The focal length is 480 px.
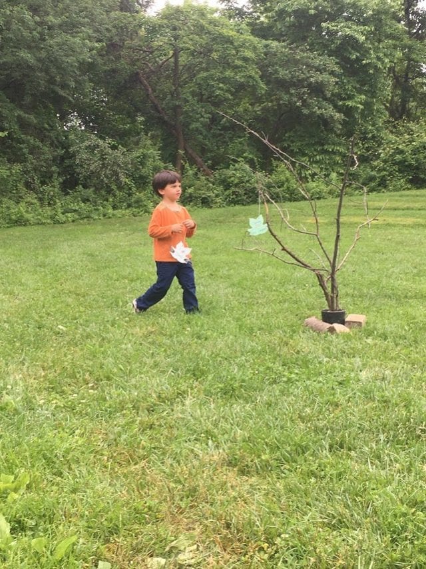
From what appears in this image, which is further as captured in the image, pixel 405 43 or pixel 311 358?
pixel 405 43

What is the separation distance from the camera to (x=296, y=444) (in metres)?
2.35

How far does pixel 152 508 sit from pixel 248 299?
3805 millimetres

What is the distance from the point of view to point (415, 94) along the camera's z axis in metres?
27.0

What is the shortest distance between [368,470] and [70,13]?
18.9m

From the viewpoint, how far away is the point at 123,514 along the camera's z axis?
1.90m

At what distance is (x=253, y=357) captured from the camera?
3580 mm

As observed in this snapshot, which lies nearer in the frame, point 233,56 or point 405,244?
point 405,244

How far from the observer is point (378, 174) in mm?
20109

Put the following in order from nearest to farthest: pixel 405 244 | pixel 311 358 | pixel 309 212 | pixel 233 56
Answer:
pixel 311 358 < pixel 405 244 < pixel 309 212 < pixel 233 56

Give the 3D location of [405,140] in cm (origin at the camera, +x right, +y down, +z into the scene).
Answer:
(833, -622, 2098)

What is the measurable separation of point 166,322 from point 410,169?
18559 millimetres

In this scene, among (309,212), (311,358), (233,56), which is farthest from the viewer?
(233,56)

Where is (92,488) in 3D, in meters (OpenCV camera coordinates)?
(-0.52, 0.87, 2.07)

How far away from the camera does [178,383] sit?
316cm

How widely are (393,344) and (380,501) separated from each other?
2.05 metres

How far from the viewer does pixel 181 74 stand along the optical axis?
20469 millimetres

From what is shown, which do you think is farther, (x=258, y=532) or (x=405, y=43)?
(x=405, y=43)

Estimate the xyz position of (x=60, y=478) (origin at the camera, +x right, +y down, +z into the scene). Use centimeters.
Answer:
(-68, 86, 215)

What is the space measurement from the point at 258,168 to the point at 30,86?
9.97 m

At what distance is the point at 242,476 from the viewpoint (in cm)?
215

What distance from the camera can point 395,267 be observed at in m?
7.18

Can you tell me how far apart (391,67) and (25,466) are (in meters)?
28.7
